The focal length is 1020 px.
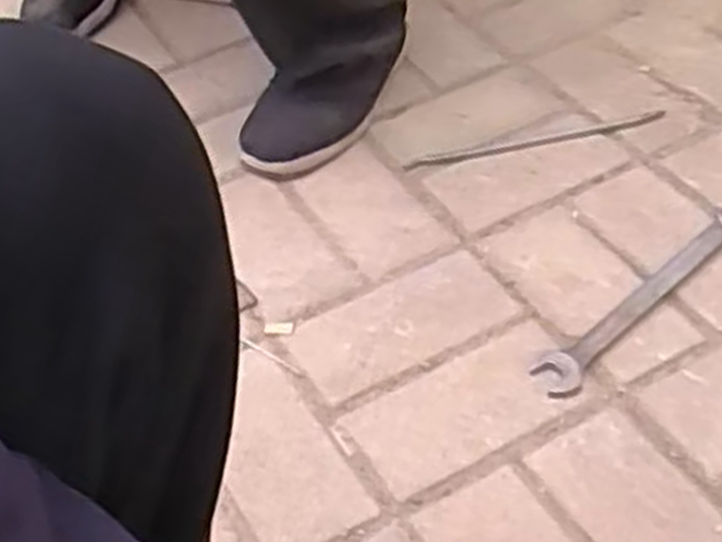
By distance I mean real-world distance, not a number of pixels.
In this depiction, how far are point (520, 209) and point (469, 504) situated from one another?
0.325 meters

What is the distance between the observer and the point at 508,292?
0.893 metres

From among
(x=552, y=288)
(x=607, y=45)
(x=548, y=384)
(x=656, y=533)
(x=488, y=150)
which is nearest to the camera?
(x=656, y=533)

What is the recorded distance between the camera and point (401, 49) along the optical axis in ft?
3.669

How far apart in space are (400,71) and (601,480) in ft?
1.771

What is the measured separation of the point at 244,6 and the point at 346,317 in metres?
0.297

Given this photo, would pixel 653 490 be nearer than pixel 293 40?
Yes

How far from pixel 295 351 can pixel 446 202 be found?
22.8 cm

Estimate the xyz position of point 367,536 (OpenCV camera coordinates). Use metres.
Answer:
(0.005, 0.190, 0.731)

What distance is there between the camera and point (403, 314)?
0.881 meters

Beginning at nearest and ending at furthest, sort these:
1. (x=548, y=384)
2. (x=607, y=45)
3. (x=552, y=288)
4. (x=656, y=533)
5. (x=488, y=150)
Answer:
(x=656, y=533) → (x=548, y=384) → (x=552, y=288) → (x=488, y=150) → (x=607, y=45)

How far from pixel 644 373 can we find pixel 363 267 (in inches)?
10.25

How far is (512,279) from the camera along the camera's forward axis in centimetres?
90.2

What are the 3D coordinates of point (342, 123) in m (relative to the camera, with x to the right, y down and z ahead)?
(-0.019, -0.150, 1.038)

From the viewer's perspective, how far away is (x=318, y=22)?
0.926 metres

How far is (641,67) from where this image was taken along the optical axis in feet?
3.705

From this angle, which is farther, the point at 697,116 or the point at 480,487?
the point at 697,116

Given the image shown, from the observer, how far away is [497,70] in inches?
44.51

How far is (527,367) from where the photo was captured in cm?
83.0

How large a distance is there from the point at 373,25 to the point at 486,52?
0.670 feet

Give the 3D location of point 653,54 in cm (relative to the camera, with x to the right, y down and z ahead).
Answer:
(31.9, -23.7, 114.0)

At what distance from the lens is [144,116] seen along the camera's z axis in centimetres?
32.1

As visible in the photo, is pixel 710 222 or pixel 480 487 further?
pixel 710 222
